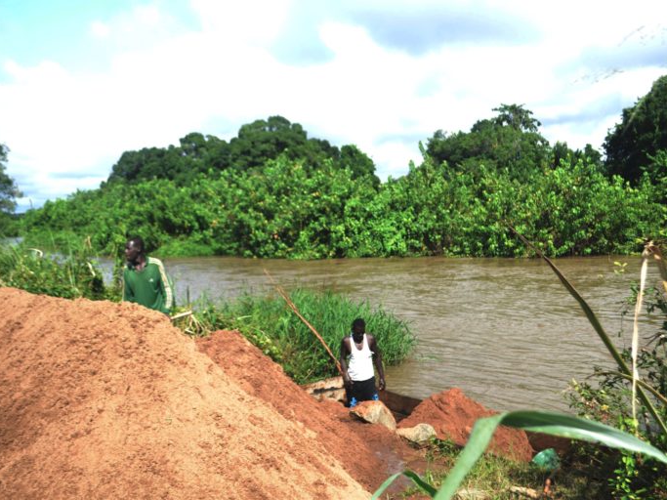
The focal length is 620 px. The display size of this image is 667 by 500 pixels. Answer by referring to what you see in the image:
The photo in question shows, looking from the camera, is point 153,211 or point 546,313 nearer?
point 546,313

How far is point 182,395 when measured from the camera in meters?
4.38

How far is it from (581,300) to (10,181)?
1032 inches

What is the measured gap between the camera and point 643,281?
1.37 meters

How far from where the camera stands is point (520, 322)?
1265cm

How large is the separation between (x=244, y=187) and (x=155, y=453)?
85.7 feet

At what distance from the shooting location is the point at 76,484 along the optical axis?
12.1 feet

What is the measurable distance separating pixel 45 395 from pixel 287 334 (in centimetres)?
402

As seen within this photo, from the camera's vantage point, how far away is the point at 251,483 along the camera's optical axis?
387 centimetres

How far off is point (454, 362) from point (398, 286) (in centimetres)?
741

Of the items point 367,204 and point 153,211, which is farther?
point 153,211

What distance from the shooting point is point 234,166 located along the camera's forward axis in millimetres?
46120

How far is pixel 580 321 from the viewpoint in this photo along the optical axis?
1249 cm

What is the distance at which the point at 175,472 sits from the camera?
3756 mm

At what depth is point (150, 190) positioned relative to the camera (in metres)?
36.8

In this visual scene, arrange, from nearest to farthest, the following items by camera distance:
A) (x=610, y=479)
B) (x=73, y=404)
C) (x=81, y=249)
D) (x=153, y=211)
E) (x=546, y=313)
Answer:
(x=610, y=479) → (x=73, y=404) → (x=81, y=249) → (x=546, y=313) → (x=153, y=211)

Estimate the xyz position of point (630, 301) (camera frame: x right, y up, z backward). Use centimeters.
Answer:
(205, -35, -428)

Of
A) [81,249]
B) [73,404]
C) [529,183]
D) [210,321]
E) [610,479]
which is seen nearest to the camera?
[610,479]

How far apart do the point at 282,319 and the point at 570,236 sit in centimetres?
1629

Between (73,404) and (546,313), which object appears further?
(546,313)

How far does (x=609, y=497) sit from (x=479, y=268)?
16.8m

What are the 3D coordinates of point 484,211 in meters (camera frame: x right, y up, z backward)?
(5.57, 1.42, -22.89)

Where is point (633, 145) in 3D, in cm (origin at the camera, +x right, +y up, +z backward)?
(1361, 477, -2814)
